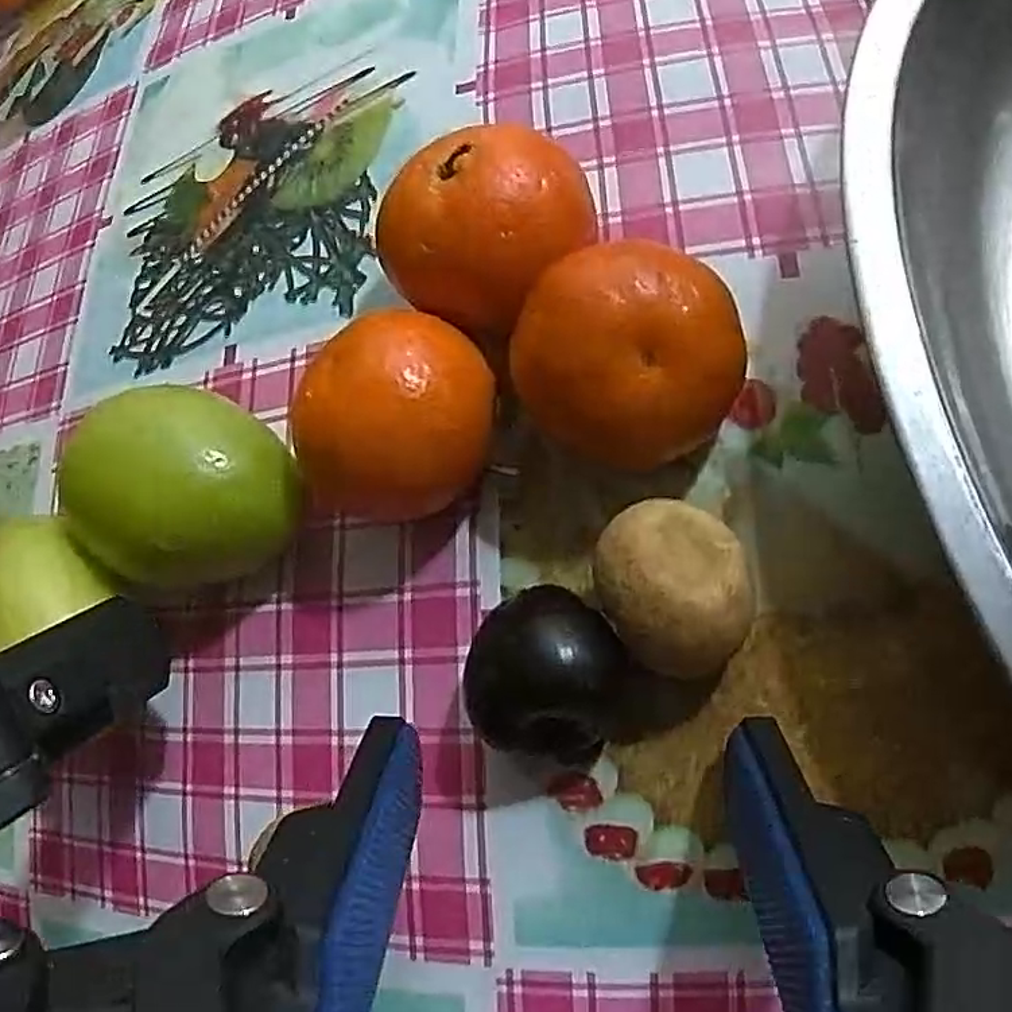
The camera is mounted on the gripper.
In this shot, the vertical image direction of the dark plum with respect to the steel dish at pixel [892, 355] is down.
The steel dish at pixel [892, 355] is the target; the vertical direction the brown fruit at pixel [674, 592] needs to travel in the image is up.
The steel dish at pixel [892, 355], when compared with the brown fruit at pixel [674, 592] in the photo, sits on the right.
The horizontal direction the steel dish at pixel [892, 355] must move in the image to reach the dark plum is left.
